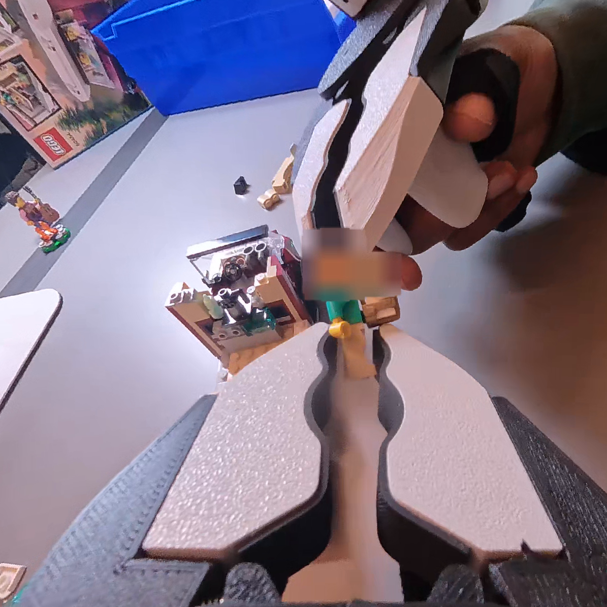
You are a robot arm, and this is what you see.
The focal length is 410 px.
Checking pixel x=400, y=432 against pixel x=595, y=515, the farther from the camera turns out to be pixel x=400, y=432.
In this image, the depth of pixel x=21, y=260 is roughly 47.4 cm.
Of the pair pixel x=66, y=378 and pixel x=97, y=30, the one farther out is pixel x=97, y=30.
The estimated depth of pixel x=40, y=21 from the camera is 56.6 cm.
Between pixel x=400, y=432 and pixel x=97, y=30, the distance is 62.6 cm.
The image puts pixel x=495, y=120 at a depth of 14.7 cm.
